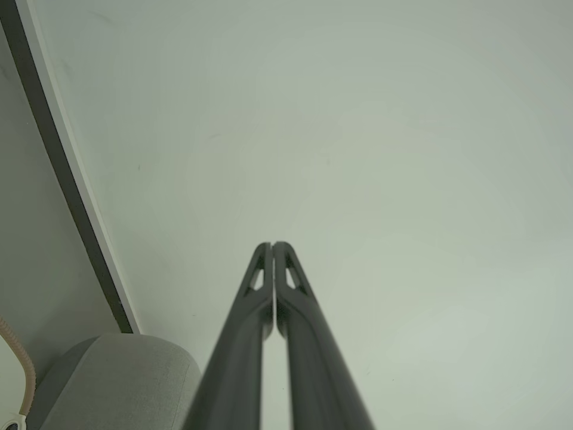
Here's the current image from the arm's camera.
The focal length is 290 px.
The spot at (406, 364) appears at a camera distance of 101.4 cm.
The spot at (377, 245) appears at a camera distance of 76.0 cm.
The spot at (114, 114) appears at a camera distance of 58.0 cm.
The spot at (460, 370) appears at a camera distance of 103.2 cm.
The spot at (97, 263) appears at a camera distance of 76.3 cm.
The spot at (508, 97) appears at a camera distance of 58.5 cm.
